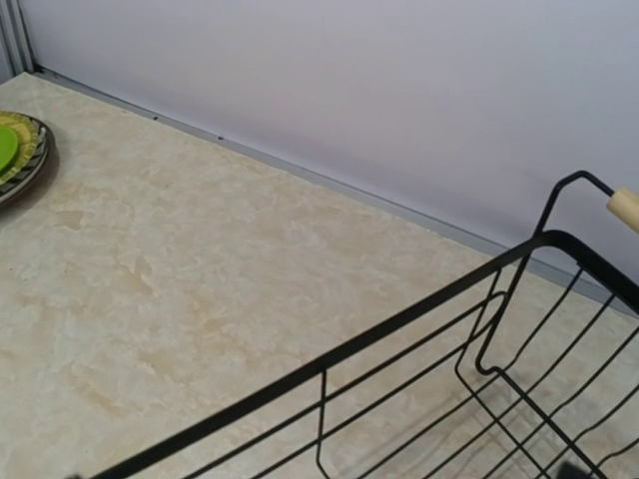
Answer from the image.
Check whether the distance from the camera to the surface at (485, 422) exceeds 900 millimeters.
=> no
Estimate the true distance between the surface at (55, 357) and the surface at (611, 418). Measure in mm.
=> The distance is about 479 millimeters.
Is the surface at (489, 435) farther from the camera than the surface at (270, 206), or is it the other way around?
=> The surface at (270, 206) is the more distant one.
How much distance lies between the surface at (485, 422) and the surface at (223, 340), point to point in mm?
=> roughly 227 millimeters
